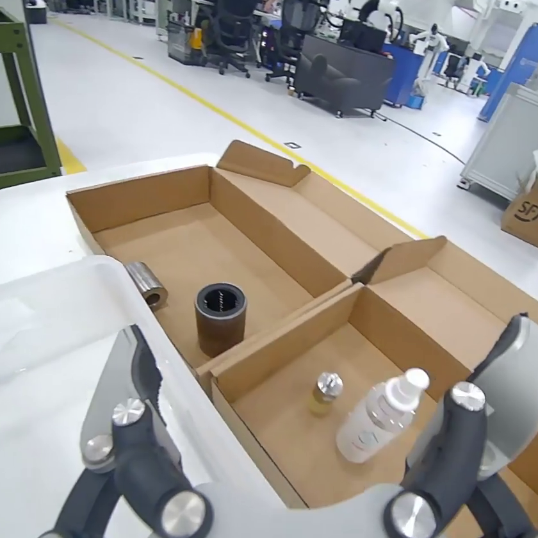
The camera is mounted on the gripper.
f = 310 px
In reality, the spray bottle at (x=382, y=414) is 4 cm wide.
The scene depth at the spray bottle at (x=382, y=414) is 23 cm.
